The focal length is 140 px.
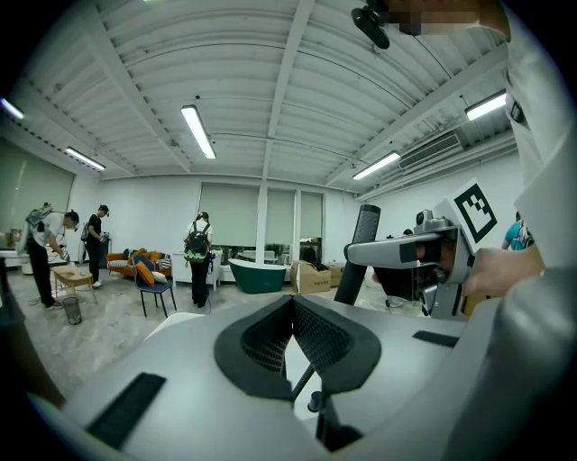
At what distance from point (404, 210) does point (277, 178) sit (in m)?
3.198

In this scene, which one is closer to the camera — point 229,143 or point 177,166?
point 229,143

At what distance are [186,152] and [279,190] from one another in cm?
233.3

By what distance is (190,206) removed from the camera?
9.424ft

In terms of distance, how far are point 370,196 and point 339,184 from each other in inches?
37.73

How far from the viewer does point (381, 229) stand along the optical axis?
3365 millimetres

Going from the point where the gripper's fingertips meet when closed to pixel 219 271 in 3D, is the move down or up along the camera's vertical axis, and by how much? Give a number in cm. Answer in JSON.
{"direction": "down", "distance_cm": 90.4}

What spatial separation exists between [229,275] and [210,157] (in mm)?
2511

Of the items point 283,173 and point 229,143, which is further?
point 283,173

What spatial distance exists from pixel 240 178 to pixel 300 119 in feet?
7.037

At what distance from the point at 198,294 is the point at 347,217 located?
3.937 metres

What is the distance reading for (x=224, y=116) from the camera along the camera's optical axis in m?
1.472

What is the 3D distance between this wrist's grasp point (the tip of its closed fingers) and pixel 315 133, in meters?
2.404

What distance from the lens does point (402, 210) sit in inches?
108.19

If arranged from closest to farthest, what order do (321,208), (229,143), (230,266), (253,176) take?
(229,143) → (230,266) → (253,176) → (321,208)

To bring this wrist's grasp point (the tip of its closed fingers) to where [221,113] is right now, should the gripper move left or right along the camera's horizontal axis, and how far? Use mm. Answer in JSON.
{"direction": "left", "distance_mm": 936}

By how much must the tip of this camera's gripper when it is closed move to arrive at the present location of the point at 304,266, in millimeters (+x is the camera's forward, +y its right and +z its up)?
(2555, 301, -688)

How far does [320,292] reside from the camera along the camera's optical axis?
269.3 centimetres

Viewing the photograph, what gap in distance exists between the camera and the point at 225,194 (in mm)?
3182

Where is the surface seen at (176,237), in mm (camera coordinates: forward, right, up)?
(2721, -2704, -171)

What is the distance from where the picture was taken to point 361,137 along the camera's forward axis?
180.1cm

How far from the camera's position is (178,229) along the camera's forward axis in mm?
2755

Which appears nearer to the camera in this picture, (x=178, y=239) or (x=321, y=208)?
(x=178, y=239)

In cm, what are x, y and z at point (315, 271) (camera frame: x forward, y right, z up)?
(270.2, 55.7, -85.3)

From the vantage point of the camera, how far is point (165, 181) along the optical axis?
266.7cm

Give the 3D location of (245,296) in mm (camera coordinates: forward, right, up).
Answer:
(2360, -817, -1263)

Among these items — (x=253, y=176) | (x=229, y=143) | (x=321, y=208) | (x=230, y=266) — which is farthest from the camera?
(x=321, y=208)
